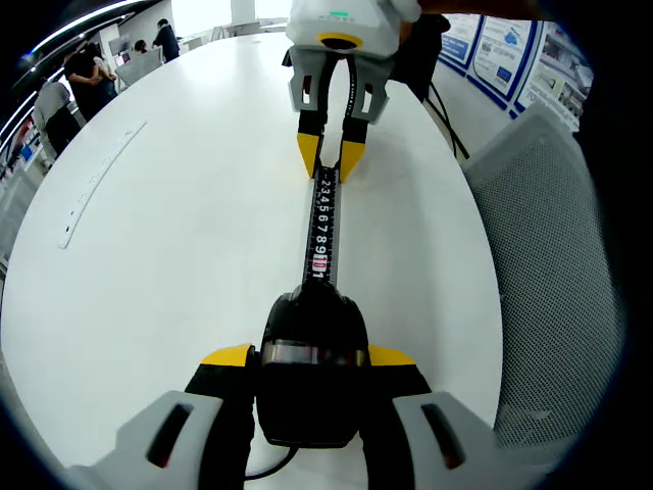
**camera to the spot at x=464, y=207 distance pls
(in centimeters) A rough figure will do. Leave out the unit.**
22

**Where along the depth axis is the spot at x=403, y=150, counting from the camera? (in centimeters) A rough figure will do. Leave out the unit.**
25

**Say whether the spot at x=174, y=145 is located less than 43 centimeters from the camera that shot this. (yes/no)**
yes

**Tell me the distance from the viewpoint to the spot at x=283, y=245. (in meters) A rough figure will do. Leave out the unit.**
0.17

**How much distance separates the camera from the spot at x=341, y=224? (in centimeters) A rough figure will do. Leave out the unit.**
19

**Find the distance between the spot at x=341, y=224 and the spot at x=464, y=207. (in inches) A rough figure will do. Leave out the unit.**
7

